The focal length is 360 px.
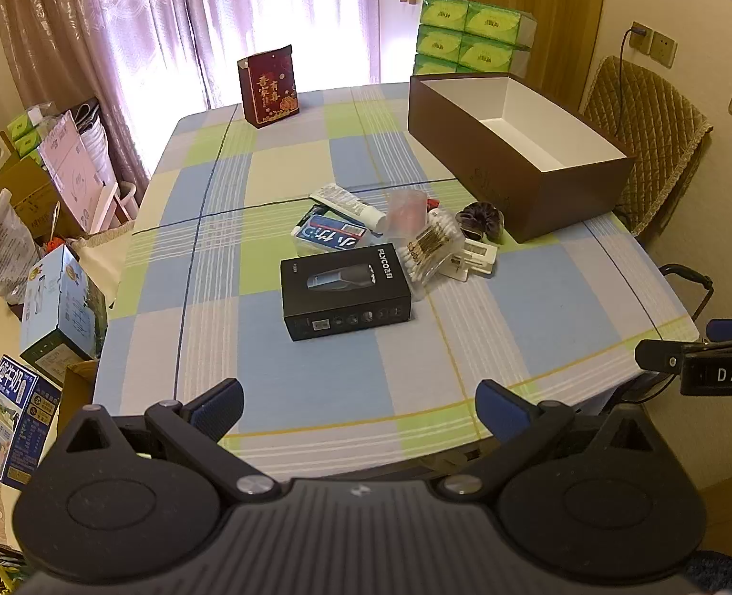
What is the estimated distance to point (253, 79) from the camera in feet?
1.842

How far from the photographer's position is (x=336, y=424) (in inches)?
12.46

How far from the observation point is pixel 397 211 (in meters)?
0.444

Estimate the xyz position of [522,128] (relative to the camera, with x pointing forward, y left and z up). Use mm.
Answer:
(642, -332, 357)

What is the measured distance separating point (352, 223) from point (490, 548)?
16.31 inches

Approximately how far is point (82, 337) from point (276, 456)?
1.639 feet

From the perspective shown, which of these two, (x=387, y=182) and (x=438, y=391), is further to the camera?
(x=387, y=182)

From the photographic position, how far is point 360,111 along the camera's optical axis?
69.2cm

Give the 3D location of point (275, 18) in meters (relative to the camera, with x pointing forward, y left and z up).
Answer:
(1.154, 0.383, 1.201)

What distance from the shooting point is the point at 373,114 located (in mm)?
685

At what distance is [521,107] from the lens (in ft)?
2.026

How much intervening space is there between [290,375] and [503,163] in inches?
14.68

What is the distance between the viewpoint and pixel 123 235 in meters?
0.867

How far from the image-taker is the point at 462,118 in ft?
1.540

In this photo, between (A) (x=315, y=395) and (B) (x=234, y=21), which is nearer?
(A) (x=315, y=395)

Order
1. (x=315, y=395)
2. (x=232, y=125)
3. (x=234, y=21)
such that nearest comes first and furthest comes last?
1. (x=315, y=395)
2. (x=232, y=125)
3. (x=234, y=21)

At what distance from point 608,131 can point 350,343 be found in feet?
3.352

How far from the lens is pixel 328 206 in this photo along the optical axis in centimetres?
49.8

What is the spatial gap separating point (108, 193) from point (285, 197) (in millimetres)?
1042

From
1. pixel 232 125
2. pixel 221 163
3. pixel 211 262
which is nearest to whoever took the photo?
pixel 211 262

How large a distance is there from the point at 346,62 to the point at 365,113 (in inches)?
39.29

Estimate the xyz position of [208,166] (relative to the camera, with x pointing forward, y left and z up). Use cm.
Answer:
(58.0, 28.9, 24.2)

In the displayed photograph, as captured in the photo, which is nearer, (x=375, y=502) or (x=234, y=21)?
(x=375, y=502)
